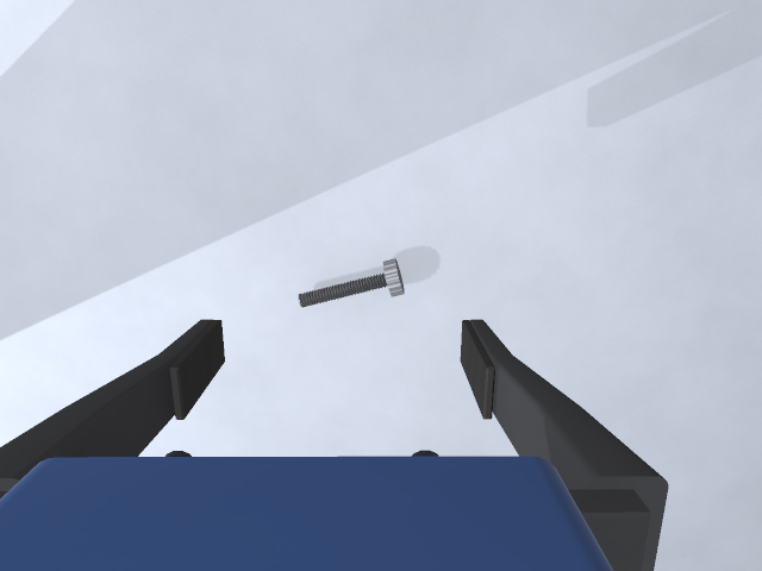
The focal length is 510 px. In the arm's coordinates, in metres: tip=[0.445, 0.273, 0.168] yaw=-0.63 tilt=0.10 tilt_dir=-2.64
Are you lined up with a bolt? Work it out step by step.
Bolt: pixel (357, 286)
Where the gripper would land: (365, 240)
Gap right in the image ~ -0.004 m
Gap up in the image ~ -0.022 m
Image right, in the arm's axes = (cos(yaw), sin(yaw)) = (cos(-0.63), sin(-0.63)) = (0.808, -0.589)
Image up, in the arm's axes = (-sin(yaw), cos(yaw)) = (0.589, 0.808)
Move = gap right * image right + gap up * image up = -0.004 * (0.808, -0.589) + (-0.022) * (0.589, 0.808) = (-0.016, -0.015) m
New position = tip + move = (0.445, 0.273) + (-0.016, -0.015) = (0.429, 0.258) m
Distance to move = sqrt((-0.016)**2 + (-0.015)**2) = 0.022 m
Lined up (within 0.02 m)? 0.022 >= 0.02, so no
